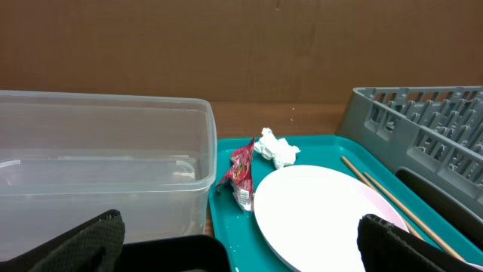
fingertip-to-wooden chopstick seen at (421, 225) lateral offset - Right by 23.9 centimeters
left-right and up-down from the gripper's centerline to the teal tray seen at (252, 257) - Right by 1.1 centimeters / down by 15.5 centimeters
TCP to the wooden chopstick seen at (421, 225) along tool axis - 16.8 centimeters
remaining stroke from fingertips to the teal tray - 10.5 centimeters
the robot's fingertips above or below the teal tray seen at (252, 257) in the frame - Above
